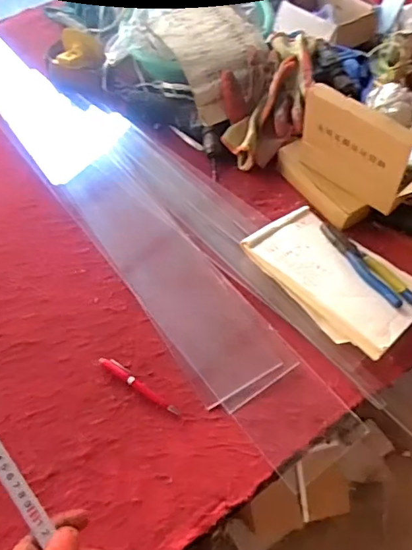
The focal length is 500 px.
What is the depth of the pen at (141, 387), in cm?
69.5
